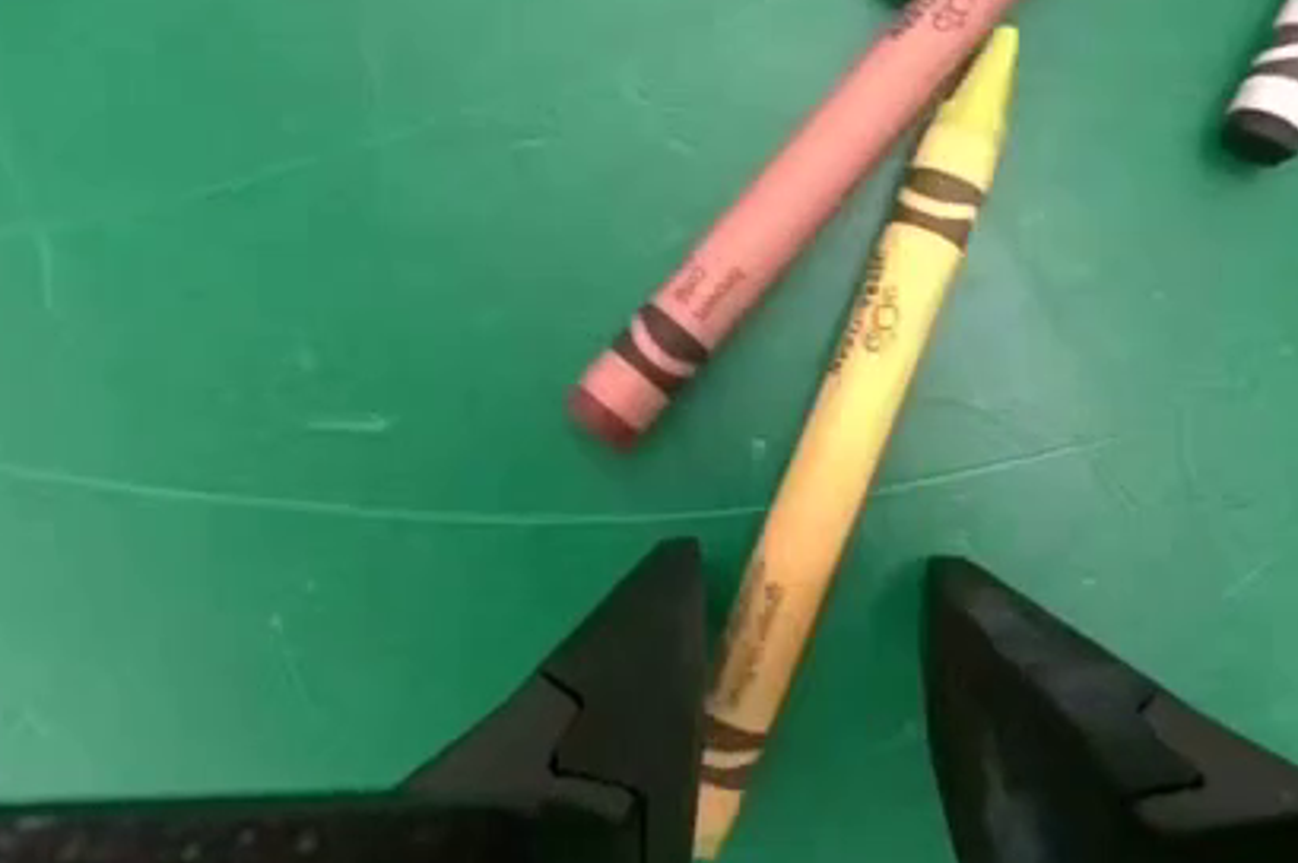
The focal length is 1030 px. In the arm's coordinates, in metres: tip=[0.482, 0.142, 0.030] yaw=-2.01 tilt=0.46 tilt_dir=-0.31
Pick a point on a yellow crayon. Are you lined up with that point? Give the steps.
Yellow crayon: pixel (848, 423)
Going straight down, the gripper lands at: (814, 601)
Offset right in the image ≈ 0.003 m
Offset up in the image ≈ 0.018 m
Image right, in the arm's axes = (cos(yaw), sin(yaw)) = (cos(-2.01), sin(-2.01)) = (-0.425, -0.905)
Image up, in the arm's axes = (-sin(yaw), cos(yaw)) = (0.905, -0.425)
Move = offset right * image right + offset up * image up = 0.003 * (-0.425, -0.905) + 0.018 * (0.905, -0.425) = (0.015, -0.010) m
Goal = tip + move = (0.482, 0.142) + (0.015, -0.010) = (0.497, 0.132) m
Distance to move = sqrt(0.015^2 + (-0.010)^2) = 0.018 m
Lined up (within 0.02 m)? 0.018 < 0.02, so yes
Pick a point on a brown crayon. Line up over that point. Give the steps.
Brown crayon: pixel (829, 153)
Going straight down, the gripper lands at: (814, 601)
Offset right in the image ≈ 0.001 m
Offset up in the image ≈ 0.045 m
Image right, in the arm's axes = (cos(yaw), sin(yaw)) = (cos(-2.01), sin(-2.01)) = (-0.425, -0.905)
Image up, in the arm's axes = (-sin(yaw), cos(yaw)) = (0.905, -0.425)
Move = offset right * image right + offset up * image up = 0.001 * (-0.425, -0.905) + 0.045 * (0.905, -0.425) = (0.040, -0.020) m
Goal = tip + move = (0.482, 0.142) + (0.040, -0.020) = (0.522, 0.122) m
Distance to move = sqrt(0.040^2 + (-0.020)^2) = 0.045 m
Lined up before moving (within 0.02 m)? 0.045 >= 0.02, so no
